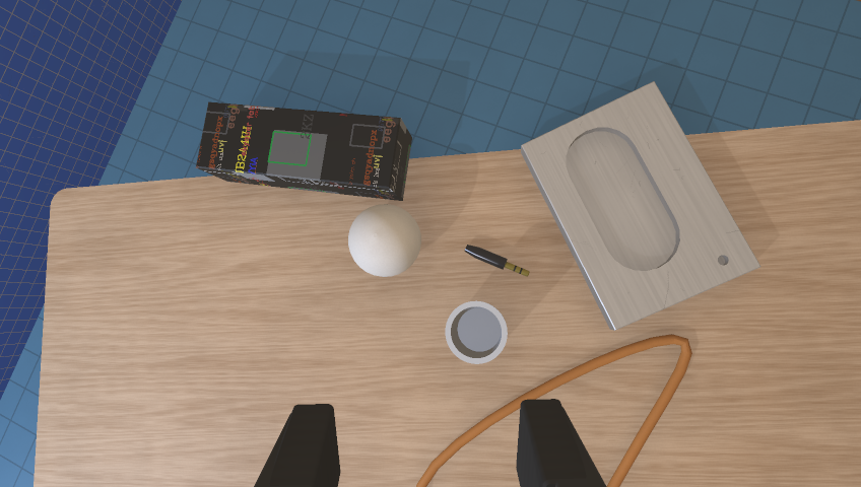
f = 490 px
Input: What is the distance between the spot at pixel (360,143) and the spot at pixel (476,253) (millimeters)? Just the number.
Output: 87
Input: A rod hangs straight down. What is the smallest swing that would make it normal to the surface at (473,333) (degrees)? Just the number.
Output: 0
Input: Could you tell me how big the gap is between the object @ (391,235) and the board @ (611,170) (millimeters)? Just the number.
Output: 70
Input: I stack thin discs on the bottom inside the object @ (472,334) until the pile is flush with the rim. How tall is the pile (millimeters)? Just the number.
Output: 27
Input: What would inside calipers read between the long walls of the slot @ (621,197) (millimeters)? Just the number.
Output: 38
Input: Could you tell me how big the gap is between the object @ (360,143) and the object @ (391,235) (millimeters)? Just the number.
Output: 6
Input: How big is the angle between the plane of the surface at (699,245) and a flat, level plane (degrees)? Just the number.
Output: 0
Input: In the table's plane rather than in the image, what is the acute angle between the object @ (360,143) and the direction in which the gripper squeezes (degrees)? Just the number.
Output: 9
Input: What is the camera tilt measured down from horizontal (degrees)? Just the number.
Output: 79
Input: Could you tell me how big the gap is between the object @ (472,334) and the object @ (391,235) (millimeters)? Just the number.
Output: 35
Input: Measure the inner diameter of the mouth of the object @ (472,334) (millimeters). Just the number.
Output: 25
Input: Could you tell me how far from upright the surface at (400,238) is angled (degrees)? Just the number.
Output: 51
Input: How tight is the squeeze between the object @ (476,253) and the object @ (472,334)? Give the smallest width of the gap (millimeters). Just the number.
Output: 21
